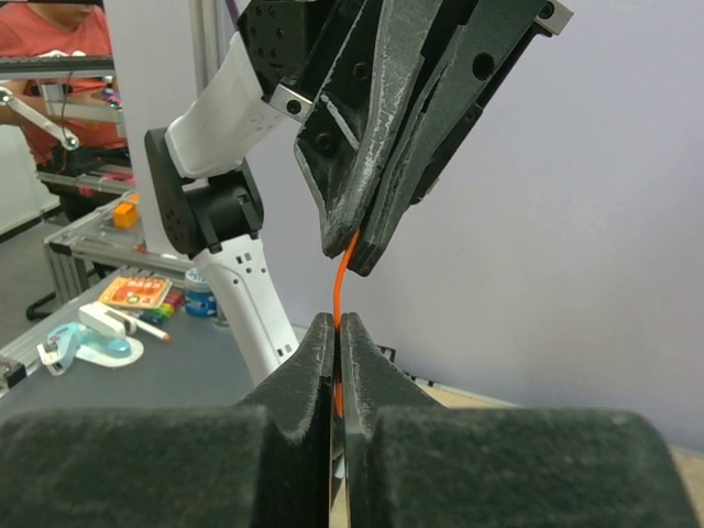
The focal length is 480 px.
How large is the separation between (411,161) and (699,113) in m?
0.54

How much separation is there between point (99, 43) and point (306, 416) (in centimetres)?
179.4

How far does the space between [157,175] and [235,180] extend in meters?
0.08

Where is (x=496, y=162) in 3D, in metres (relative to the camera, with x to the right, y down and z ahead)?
(0.184, -0.130, 0.615)

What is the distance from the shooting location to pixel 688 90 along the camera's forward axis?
51.7cm

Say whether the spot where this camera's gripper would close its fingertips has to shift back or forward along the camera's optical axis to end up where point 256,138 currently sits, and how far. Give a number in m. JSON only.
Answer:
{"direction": "forward", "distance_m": 0.254}

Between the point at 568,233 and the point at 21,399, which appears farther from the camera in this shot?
the point at 21,399

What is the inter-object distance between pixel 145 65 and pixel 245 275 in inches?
21.08

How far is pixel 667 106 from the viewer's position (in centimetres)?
52.9

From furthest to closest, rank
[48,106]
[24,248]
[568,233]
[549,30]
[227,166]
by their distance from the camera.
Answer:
[24,248]
[48,106]
[568,233]
[227,166]
[549,30]

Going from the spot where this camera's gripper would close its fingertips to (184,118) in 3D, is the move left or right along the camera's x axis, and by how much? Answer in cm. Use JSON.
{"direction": "left", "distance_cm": 14.8}

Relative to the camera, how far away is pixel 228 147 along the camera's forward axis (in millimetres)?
412

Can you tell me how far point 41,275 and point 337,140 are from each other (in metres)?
2.67

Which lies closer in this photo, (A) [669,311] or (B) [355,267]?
(B) [355,267]

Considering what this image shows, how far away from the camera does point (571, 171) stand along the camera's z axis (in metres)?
0.59

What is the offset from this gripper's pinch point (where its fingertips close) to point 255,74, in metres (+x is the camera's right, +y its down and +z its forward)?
(-0.061, -0.147, 0.176)

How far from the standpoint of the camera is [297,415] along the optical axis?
72 mm

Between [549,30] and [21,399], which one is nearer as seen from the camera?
[549,30]

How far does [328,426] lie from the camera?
0.06 metres

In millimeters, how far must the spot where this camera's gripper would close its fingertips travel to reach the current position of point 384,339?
675

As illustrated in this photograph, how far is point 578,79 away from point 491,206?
17.9 cm

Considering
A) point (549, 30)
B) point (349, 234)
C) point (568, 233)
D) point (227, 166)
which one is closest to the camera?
point (349, 234)

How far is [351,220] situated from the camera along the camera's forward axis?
134mm

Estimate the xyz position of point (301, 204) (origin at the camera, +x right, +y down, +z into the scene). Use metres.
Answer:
(-0.078, -0.092, 0.740)

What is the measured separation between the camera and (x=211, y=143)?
1.368 feet

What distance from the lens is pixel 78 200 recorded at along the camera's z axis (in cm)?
156.9

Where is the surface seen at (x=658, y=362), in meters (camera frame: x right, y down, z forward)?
(0.430, 0.138, 0.671)
